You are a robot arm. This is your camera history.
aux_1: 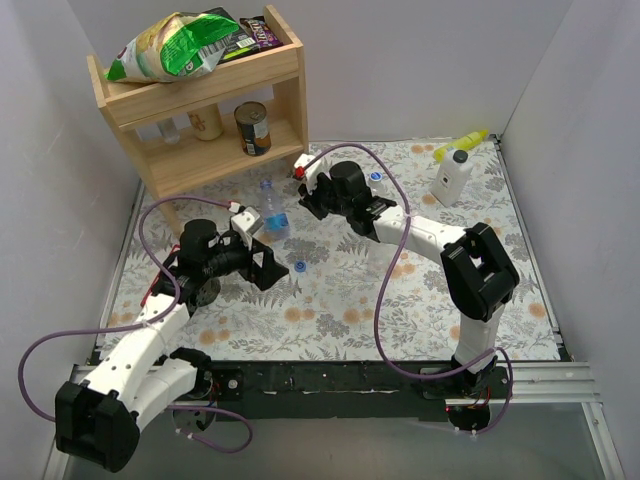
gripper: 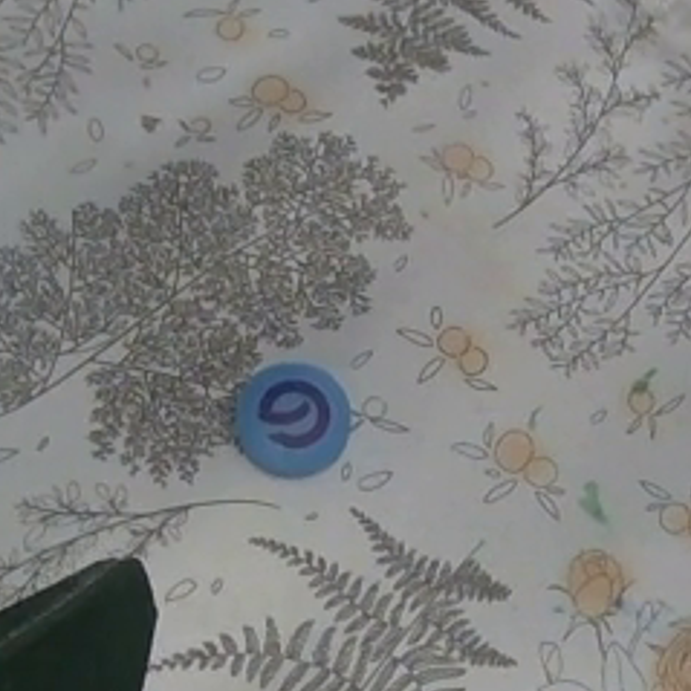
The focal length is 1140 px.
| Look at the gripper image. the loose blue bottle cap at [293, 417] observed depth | 305mm |
